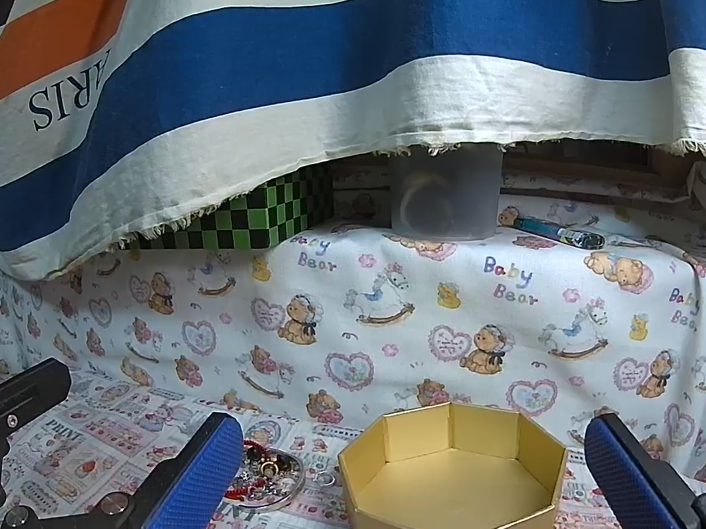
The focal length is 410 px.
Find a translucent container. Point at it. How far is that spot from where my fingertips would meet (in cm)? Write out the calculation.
Where the fingertips would meet: pixel (418, 410), depth ≈ 12.9 cm
Translucent container: pixel (446, 197), depth ≈ 26.2 cm
Forward = object depth - fingertip depth = 26.2 - 12.9 = 13.3 cm
Right of the fingertips ≈ 1.9 cm
Down from the fingertips ≈ -10.1 cm
Total distance = √(forward² + right² + down²) = √(13.3² + 1.9² + (-10.1)²) = 16.8 cm
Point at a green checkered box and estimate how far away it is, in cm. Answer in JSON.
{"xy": [290, 203], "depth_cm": 27.2}
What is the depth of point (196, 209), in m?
0.193
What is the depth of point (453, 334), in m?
0.273
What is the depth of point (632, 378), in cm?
25.5
